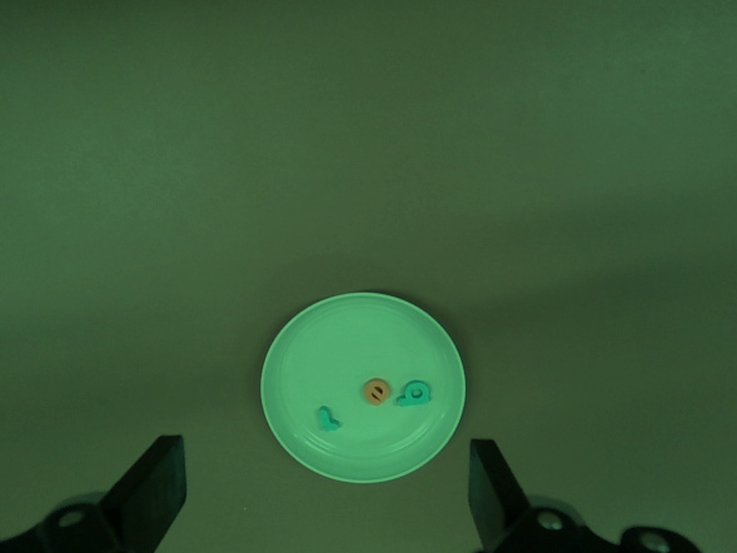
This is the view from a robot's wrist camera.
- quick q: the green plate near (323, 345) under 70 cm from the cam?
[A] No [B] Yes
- B
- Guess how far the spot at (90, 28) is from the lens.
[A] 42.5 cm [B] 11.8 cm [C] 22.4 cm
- A
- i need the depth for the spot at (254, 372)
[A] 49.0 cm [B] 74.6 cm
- A
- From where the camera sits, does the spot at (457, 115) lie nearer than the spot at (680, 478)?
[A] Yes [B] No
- A
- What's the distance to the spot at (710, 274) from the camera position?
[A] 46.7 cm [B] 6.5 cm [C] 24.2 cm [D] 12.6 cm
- A
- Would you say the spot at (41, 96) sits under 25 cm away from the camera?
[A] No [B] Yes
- A
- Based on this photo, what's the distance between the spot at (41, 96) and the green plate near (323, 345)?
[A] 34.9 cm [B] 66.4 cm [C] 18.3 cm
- A
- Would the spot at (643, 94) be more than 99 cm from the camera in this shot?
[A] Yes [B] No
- B
